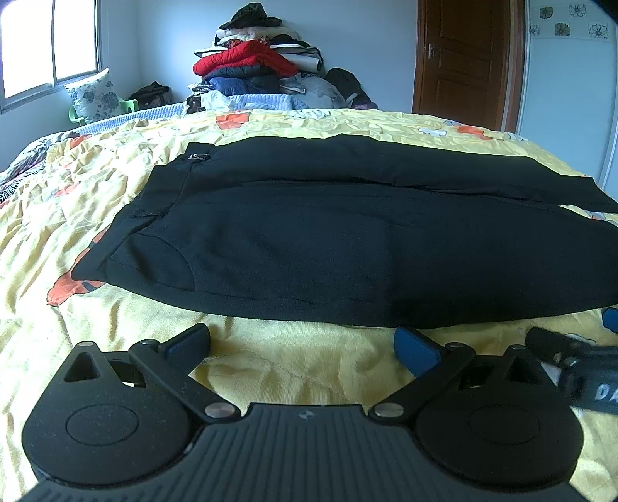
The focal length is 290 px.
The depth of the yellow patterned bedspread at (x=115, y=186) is 12.7 inches.
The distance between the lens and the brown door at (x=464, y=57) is 65.8 inches.
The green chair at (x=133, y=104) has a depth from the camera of 65.7 inches.
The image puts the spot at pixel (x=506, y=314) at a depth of 5.9 inches.
